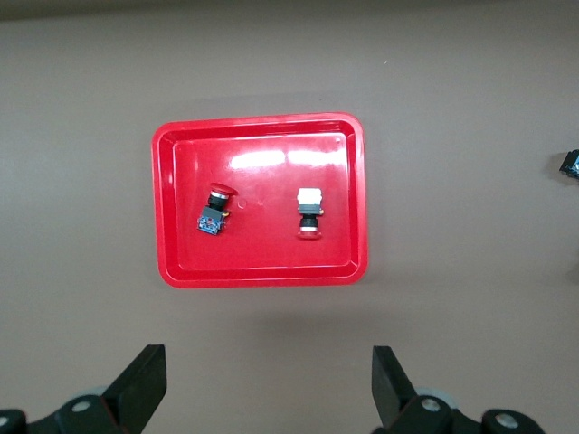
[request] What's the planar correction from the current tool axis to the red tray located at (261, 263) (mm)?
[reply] left by 40, down by 44
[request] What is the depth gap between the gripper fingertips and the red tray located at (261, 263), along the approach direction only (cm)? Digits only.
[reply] 41.0
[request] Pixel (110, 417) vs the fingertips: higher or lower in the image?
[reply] lower
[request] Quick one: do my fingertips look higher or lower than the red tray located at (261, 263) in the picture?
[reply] lower
